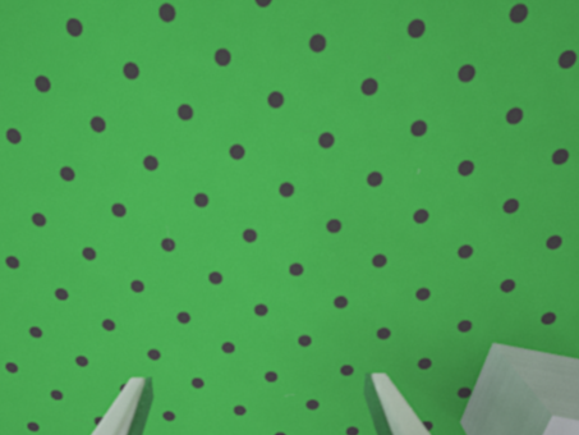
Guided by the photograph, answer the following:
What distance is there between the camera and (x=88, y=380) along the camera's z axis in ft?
0.709

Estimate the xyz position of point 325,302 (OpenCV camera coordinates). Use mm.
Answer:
(16, 40, 205)

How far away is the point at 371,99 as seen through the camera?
178 mm

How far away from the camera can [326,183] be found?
0.617 feet

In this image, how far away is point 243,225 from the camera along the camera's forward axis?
19.3 centimetres

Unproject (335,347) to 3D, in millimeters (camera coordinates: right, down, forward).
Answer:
(22, 64, 212)

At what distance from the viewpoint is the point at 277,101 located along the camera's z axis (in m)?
0.178

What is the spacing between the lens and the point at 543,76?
6.98 inches

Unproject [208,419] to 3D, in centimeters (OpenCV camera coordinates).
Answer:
(-4.3, 10.7, 22.4)

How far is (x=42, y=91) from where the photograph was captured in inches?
6.88

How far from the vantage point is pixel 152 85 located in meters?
0.175

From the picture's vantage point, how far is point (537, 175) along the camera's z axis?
18.9 centimetres
